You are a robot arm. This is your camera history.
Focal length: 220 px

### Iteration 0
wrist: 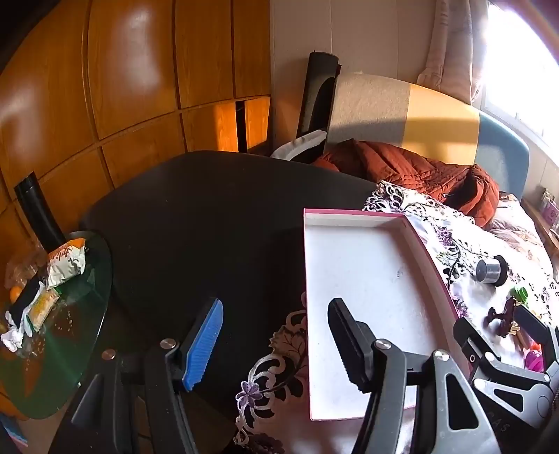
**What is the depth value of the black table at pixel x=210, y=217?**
39.5 cm


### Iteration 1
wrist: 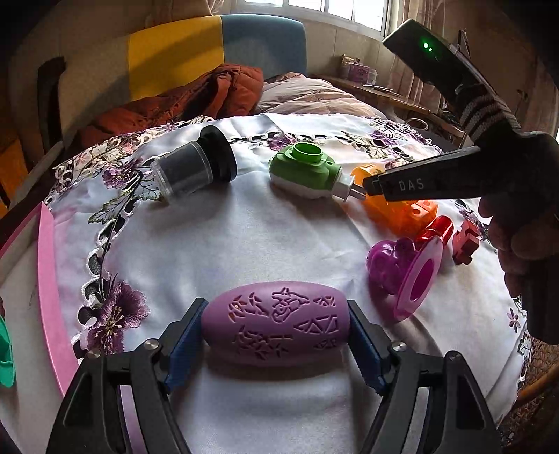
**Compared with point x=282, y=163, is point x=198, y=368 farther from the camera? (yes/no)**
no

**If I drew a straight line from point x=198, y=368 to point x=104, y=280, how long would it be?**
10.2 cm

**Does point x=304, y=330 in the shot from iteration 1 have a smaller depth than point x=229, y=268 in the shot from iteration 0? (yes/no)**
yes

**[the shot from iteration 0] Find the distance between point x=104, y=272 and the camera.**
29.6 cm

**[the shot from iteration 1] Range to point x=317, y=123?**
34.4 cm

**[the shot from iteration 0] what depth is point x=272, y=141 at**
142.4 cm

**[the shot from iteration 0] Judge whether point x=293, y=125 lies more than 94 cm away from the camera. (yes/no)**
yes

